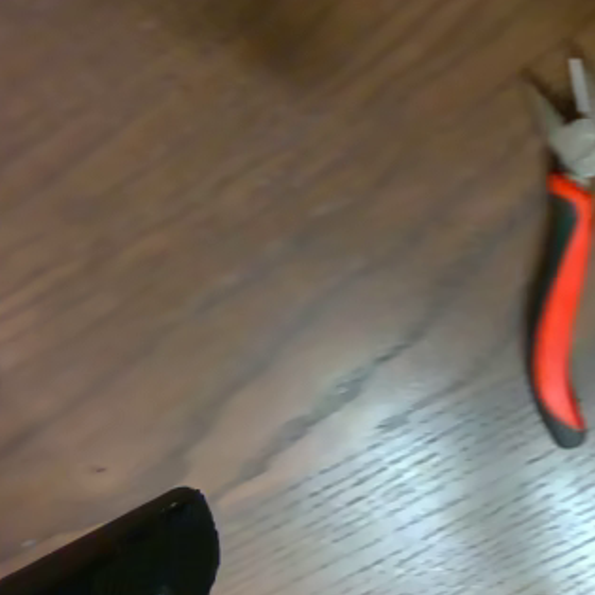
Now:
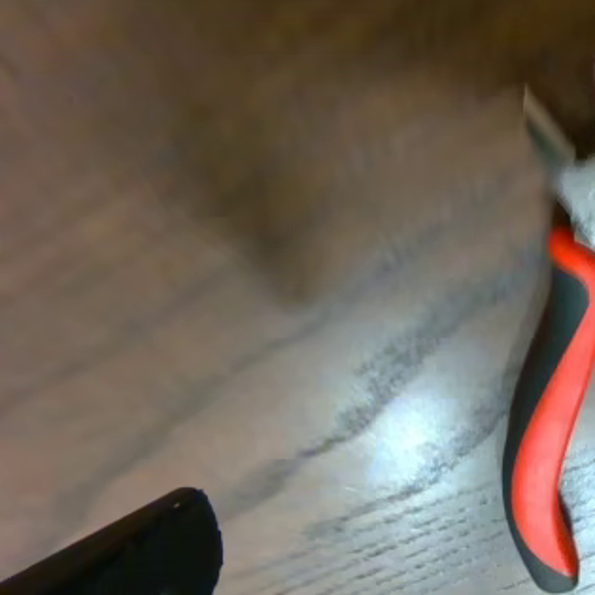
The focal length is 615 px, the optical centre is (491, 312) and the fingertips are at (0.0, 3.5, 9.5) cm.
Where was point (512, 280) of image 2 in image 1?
[524, 214]
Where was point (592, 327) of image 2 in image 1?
[583, 235]
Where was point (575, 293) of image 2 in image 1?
[569, 213]
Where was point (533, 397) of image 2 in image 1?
[544, 296]
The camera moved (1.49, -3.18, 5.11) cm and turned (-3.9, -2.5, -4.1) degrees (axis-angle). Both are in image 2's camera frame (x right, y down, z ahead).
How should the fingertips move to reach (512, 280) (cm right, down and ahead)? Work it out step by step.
In image 1: (524, 214)
Lens distortion: small
Without the rotation = (524, 214) rotated by (3.9, 2.5, 4.1) degrees = (560, 174)
Parallax in y = 174 - 280 = -106 px
Pixels from centre = 174 - 312 = -138 px
Depth = (focal length × move down - pixels from centre × move ahead) / parallax = (615 × (-3.18) - (-138) × 5.11) / (-106) = (-1955.7 - (-705.18)) / (-106) = -1250.52 / (-106) = 11.8 cm
Right of the camera = (x - centre x) × depth / focal length = (512 - 491) × 11.8 / 615 = 0.4 cm
Down from the camera = (y - centre y) × depth / focal length = (280 - 312) × 11.8 / 615 = -0.6 cm
Offset = (right, down, depth) - fingertips = (0.4, -0.6, 11.8) - (0.0, 3.5, 9.5) = (0.4, -4.1, 2.3) cm
Between the fingers? no
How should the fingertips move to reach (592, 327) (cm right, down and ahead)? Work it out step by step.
In image 1: (583, 235)
Lens distortion: small
Without the rotation = (583, 235) rotated by (3.9, 2.5, 4.1) degrees = (619, 199)
Parallax in y = 199 - 327 = -128 px
Pixels from centre = 199 - 312 = -113 px
Depth = (focal length × move down - pixels from centre × move ahead) / parallax = (615 × (-3.18) - (-113) × 5.11) / (-128) = (-1955.7 - (-577.43)) / (-128) = -1378.27 / (-128) = 10.8 cm
Right of the camera = (x - centre x) × depth / focal length = (592 - 491) × 10.8 / 615 = 1.8 cm
Down from the camera = (y - centre y) × depth / focal length = (327 - 312) × 10.8 / 615 = 0.3 cm
Offset = (right, down, depth) - fingertips = (1.8, 0.3, 10.8) - (0.0, 3.5, 9.5) = (1.8, -3.2, 1.3) cm
Between the fingers? no
